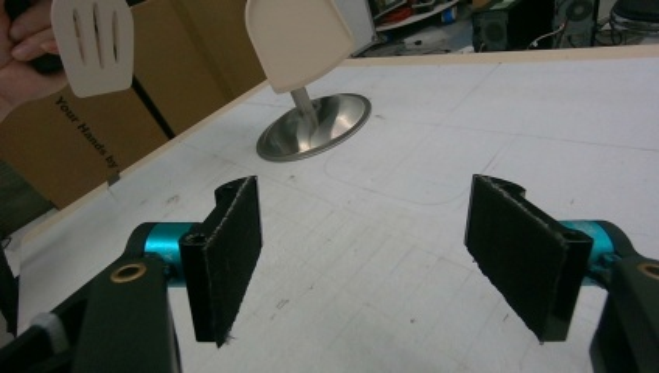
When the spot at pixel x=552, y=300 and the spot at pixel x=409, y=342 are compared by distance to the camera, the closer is the spot at pixel x=552, y=300.
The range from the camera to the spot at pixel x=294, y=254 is 24.8 centimeters.
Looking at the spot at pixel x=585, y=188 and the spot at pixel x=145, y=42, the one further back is the spot at pixel x=145, y=42.
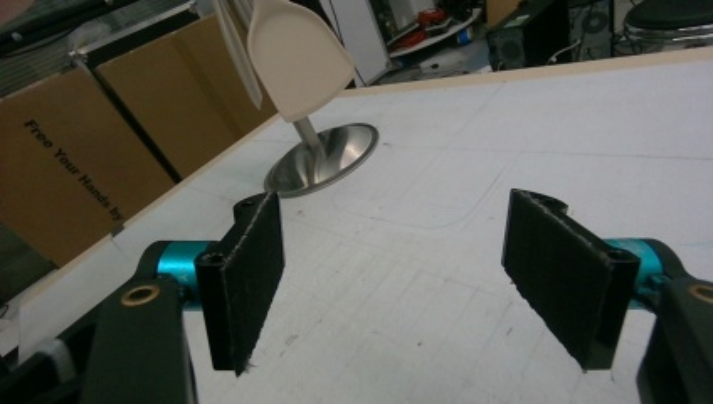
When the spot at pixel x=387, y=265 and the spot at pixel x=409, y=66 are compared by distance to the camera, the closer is the spot at pixel x=387, y=265.
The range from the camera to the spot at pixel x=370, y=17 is 259.1 centimeters.
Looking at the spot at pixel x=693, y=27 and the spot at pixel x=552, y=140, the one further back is the spot at pixel x=693, y=27.
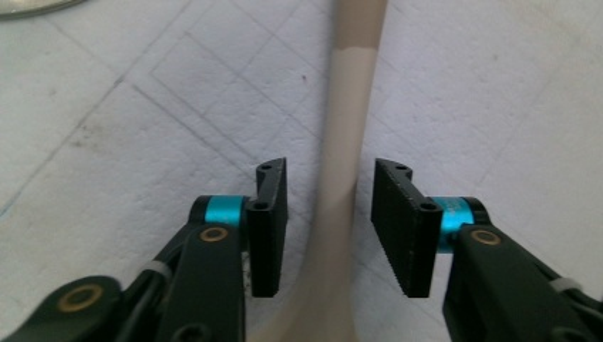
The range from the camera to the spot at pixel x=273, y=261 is 7.1 centimeters.
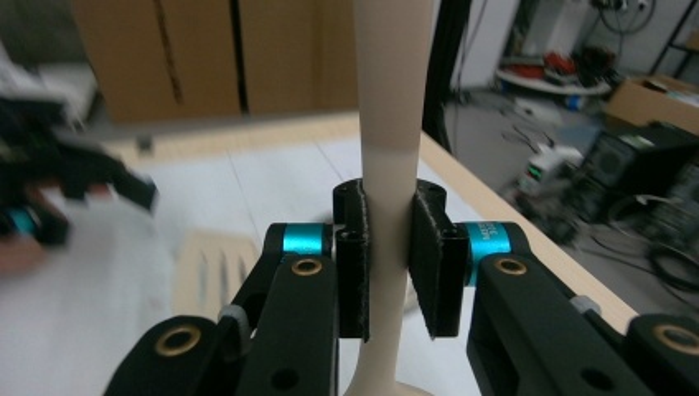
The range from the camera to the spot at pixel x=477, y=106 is 245.1 centimeters.
